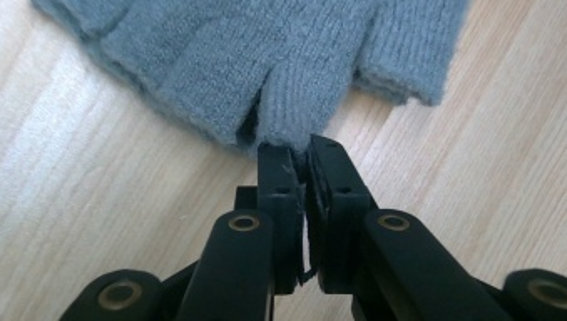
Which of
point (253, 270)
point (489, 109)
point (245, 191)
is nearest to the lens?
point (253, 270)

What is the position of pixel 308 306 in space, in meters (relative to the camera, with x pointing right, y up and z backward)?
(0.008, -0.049, -0.120)

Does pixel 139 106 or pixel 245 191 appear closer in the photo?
pixel 245 191

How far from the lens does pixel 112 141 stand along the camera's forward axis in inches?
4.40

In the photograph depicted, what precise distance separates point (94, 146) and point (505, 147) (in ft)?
0.469

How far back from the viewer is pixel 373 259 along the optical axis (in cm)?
7.0

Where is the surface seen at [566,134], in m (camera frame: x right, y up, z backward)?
(0.108, 0.010, -0.141)

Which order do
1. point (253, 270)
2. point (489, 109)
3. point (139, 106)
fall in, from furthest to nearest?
point (489, 109)
point (139, 106)
point (253, 270)

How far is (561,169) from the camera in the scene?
0.140 meters

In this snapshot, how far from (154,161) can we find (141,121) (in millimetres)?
13

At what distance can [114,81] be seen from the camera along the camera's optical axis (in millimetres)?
113

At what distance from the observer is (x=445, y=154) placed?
0.432ft

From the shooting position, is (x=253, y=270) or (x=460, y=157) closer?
(x=253, y=270)

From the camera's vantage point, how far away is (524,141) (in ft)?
0.452

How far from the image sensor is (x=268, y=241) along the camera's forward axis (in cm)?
7.0

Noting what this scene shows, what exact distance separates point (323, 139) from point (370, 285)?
0.040 meters

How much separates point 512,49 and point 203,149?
12.0 cm

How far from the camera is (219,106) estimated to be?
109 millimetres

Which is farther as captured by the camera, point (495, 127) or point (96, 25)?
point (495, 127)

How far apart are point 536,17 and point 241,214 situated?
0.453 ft

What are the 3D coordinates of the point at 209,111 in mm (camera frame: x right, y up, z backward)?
(-22, 15, -108)

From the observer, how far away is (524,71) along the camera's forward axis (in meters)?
0.139
